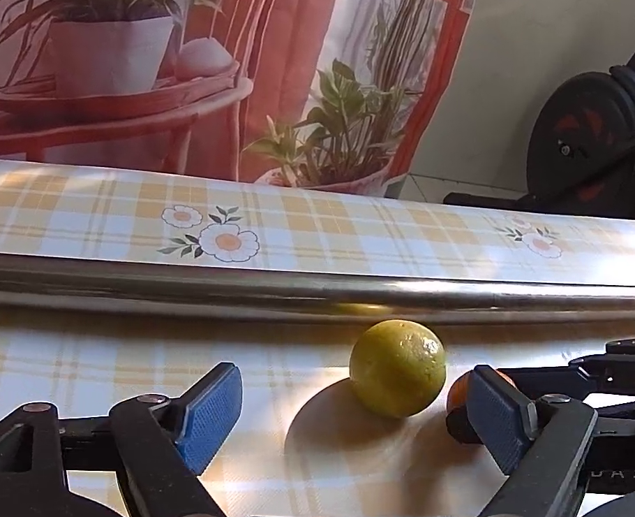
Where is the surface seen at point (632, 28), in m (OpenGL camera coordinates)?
(0.958, 0.709, -1.277)

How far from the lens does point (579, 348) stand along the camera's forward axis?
32.5cm

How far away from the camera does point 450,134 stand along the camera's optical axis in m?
1.448

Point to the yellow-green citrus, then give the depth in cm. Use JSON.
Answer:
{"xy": [397, 368], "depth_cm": 23.1}

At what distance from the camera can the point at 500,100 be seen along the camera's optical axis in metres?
1.405

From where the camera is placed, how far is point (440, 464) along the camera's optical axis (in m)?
0.232

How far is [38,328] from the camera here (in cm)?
23.7

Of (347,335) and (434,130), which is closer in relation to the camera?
(347,335)

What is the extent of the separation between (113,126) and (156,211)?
250 millimetres

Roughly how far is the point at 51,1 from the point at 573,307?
1.661 feet

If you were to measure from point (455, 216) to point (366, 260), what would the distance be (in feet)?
0.409

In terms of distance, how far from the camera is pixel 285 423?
233mm

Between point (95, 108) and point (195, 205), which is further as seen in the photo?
point (95, 108)

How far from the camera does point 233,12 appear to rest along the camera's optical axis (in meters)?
0.561

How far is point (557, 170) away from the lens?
1.289 metres

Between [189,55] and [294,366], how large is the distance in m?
0.427

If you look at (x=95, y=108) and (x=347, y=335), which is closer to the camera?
(x=347, y=335)

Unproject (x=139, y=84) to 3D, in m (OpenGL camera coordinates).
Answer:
(-0.194, 0.187, -0.522)
